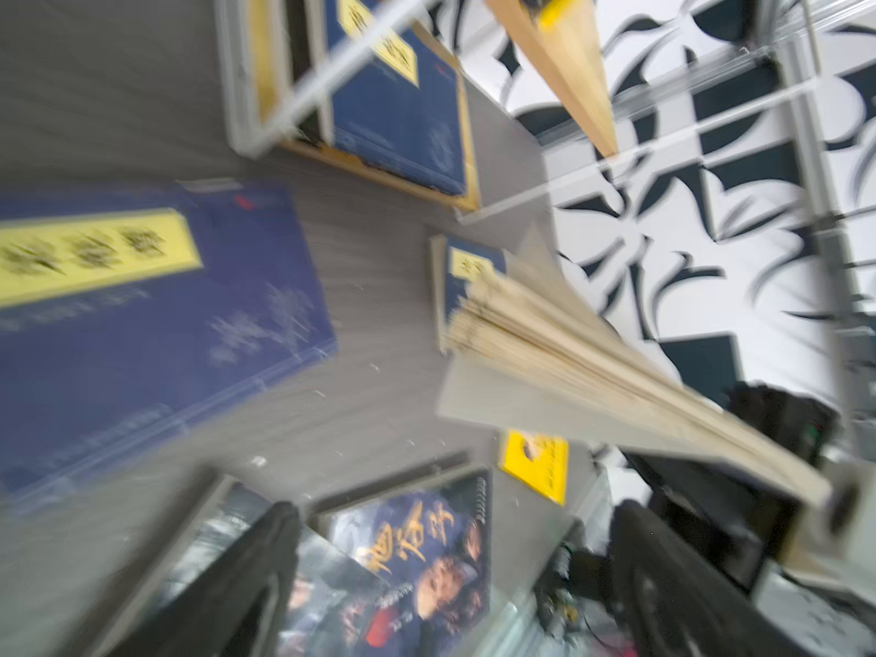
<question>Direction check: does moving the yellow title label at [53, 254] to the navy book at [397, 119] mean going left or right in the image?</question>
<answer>Right</answer>
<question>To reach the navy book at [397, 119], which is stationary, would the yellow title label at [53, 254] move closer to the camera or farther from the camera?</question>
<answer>Farther</answer>
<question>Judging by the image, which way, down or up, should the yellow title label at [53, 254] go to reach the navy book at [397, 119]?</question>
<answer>Up</answer>
